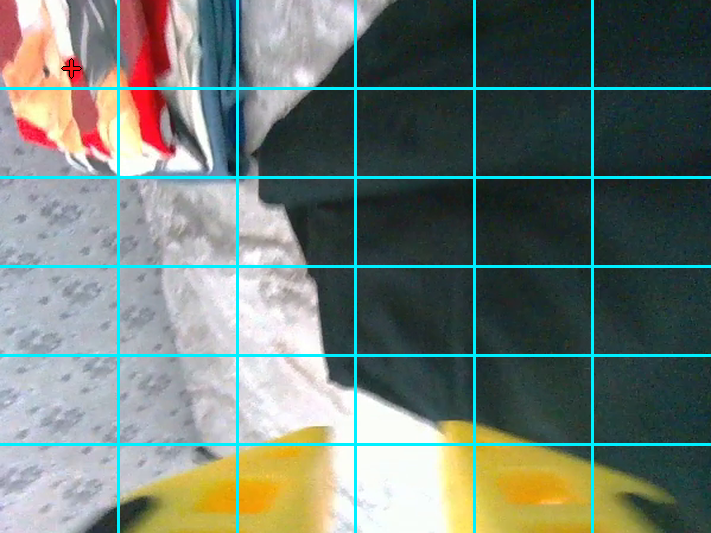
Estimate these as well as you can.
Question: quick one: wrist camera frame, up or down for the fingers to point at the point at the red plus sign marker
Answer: up

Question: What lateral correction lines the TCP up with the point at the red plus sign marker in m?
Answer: left: 0.261 meters

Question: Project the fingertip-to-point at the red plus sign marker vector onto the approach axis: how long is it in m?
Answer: approx. 0.355 meters

